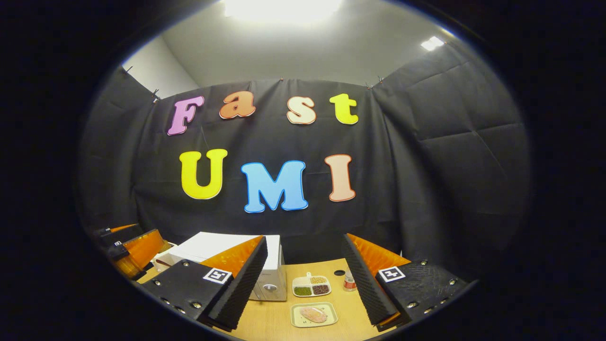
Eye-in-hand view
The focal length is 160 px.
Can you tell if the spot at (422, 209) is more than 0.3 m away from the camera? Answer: yes
